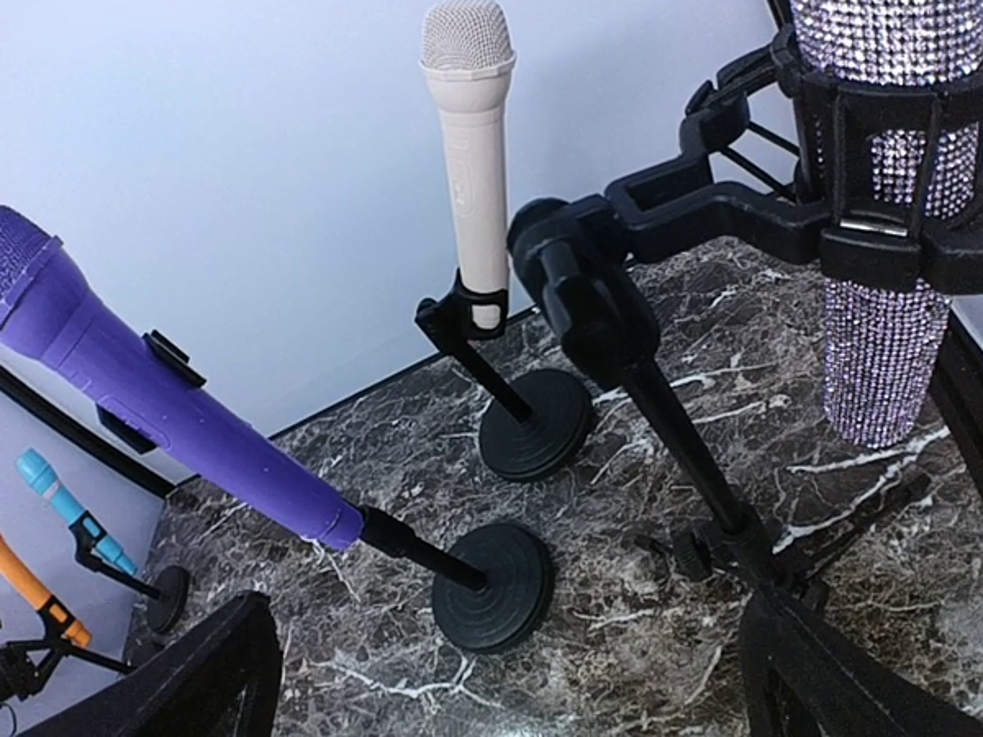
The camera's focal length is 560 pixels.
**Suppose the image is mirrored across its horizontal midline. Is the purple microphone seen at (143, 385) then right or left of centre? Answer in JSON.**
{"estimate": "left"}

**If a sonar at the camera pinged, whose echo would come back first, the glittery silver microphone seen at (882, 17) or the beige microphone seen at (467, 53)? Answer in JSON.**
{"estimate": "the glittery silver microphone"}

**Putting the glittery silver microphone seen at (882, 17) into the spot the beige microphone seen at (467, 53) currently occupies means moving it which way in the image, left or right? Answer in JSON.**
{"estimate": "left"}

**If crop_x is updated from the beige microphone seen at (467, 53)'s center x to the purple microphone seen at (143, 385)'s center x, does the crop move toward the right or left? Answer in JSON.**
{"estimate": "left"}

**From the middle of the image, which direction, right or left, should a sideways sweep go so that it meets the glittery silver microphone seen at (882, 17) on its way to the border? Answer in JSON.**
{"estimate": "right"}

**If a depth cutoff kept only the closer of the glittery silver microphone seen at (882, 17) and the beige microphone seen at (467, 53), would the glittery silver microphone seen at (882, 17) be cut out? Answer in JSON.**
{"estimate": "no"}

